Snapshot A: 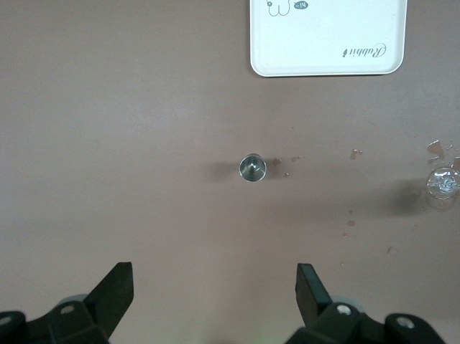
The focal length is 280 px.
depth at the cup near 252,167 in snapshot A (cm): 60.4
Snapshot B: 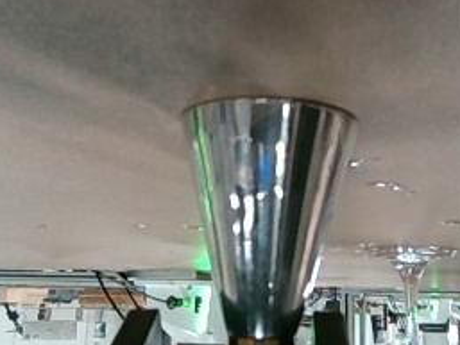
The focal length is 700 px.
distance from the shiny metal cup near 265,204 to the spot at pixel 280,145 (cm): 1.2
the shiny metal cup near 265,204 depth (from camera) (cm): 14.3
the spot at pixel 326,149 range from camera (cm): 14.7
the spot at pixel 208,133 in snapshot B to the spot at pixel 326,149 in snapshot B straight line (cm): 2.5
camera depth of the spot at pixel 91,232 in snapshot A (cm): 64.5
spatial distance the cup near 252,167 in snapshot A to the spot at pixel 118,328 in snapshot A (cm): 51.6
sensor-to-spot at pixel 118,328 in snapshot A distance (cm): 67.8
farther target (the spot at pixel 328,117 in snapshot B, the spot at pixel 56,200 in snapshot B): spot at pixel 56,200 in snapshot B
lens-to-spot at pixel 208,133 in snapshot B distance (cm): 14.8
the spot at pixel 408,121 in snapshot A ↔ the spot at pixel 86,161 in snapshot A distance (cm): 70.5
